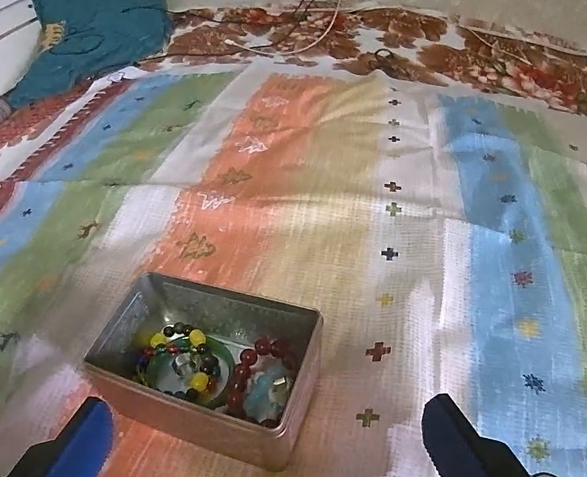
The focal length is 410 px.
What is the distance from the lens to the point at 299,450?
0.804ft

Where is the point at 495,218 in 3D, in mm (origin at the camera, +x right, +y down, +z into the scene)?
(223, -28, 413)

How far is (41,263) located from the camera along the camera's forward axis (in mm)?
385

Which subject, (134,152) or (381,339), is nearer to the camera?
(381,339)

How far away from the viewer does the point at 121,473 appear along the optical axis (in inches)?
8.90

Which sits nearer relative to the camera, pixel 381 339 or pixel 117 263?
pixel 381 339

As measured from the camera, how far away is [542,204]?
1.460 ft

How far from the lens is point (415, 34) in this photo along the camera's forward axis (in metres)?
0.849

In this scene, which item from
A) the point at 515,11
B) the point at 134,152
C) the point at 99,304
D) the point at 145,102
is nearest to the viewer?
the point at 99,304

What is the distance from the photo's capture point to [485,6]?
0.837 m

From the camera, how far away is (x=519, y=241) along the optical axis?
1.280ft

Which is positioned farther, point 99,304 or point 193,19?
point 193,19

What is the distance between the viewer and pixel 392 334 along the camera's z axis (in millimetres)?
313

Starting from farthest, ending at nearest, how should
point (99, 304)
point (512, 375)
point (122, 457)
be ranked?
point (99, 304)
point (512, 375)
point (122, 457)

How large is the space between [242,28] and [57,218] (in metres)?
0.711

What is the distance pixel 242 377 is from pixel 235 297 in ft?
0.201

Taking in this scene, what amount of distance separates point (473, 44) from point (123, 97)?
76.9 cm

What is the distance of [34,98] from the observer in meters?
0.775

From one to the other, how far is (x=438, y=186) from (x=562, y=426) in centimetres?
30.2

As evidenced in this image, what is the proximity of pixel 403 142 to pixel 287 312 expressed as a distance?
0.360m

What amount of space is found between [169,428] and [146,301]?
0.100 meters

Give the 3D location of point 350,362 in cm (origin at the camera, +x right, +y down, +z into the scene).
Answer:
(4.4, 9.4, 29.9)

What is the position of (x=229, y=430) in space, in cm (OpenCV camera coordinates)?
(-3.6, 10.7, 20.9)
